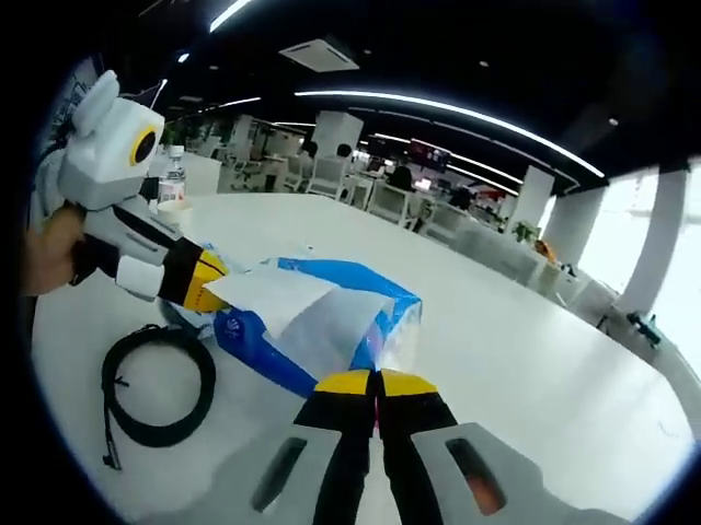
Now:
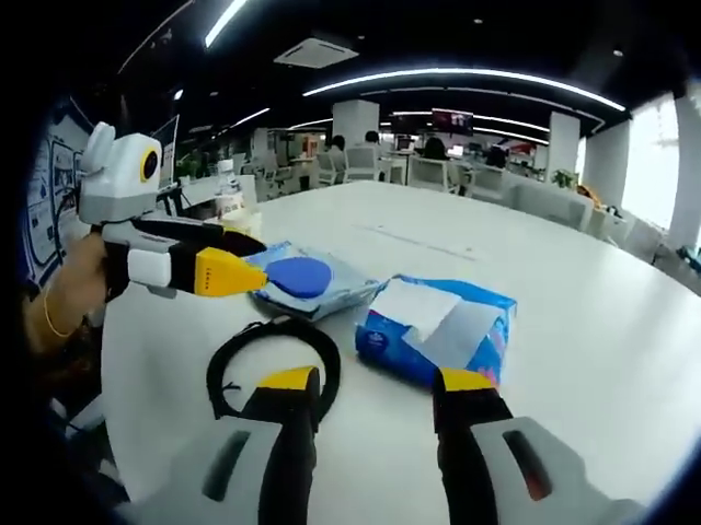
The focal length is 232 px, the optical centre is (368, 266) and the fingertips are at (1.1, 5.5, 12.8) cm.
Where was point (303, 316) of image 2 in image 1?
[192, 331]
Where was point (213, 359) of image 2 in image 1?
[109, 352]
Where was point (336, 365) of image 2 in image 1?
[210, 386]
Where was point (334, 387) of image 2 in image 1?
[207, 403]
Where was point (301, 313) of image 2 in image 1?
[191, 327]
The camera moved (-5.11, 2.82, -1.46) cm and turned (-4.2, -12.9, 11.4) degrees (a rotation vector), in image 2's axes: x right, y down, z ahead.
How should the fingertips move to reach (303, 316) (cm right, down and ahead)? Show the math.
Match in image 1: (192, 331)
Lens distortion: too large to triangulate
Depth ≈ 24.4 cm
Right of the camera ≈ -7.1 cm
Down from the camera ≈ 5.5 cm
Offset = (right, down, depth) − fingertips = (-7.1, 5.5, 24.4) − (1.1, 5.5, 12.8) = (-8.2, 0.0, 11.6) cm
Between the fingers? no
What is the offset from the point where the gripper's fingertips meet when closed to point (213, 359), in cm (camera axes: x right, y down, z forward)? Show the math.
Match in image 1: (109, 352)
Lens distortion: too large to triangulate
Depth ≈ 17.7 cm
Right of the camera ≈ -15.3 cm
Down from the camera ≈ 9.1 cm
Offset = (right, down, depth) − fingertips = (-15.3, 9.1, 17.7) − (1.1, 5.5, 12.8) = (-16.4, 3.6, 4.9) cm
Between the fingers? no
